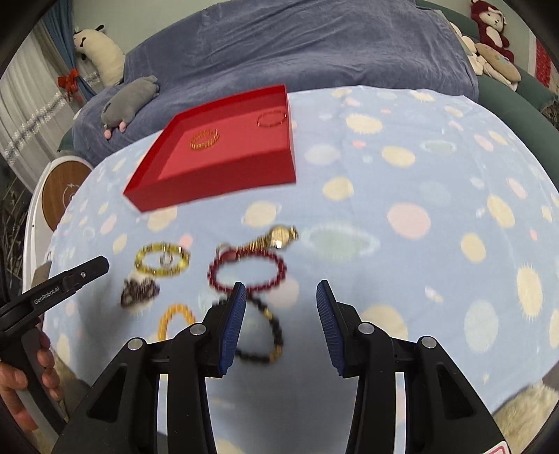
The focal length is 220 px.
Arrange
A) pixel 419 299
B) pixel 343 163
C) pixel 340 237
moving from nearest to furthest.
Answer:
pixel 419 299, pixel 340 237, pixel 343 163

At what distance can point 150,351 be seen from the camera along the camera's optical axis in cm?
6.6

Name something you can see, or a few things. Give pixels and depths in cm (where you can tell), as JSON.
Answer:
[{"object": "thin gold bangle", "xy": [271, 118]}, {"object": "orange bracelet", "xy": [176, 320]}, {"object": "red tray", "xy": [223, 174], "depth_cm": 23.1}, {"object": "dark red bead bracelet", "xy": [246, 270]}, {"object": "yellow bead bracelet", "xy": [162, 260]}, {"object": "twisted gold bangle", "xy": [205, 139]}]

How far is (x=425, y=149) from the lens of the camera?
0.238 meters

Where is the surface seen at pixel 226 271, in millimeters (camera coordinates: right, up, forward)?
(-51, -34, 200)

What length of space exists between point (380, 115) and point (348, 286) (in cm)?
30.7

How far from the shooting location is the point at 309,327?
157 millimetres

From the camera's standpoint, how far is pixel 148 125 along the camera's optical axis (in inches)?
32.01

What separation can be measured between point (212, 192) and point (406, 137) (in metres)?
0.287

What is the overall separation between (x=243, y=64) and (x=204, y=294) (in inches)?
45.93

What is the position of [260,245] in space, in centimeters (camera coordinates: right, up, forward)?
(-2.0, -1.0, 20.6)

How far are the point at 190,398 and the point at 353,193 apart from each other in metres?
0.222

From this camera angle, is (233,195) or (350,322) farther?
(233,195)

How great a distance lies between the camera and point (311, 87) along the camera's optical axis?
2.322 ft

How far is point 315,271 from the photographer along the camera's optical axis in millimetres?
182

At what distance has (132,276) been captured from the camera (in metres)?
0.222

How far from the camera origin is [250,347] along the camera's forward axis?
0.157 metres

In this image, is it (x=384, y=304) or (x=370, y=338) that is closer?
(x=370, y=338)
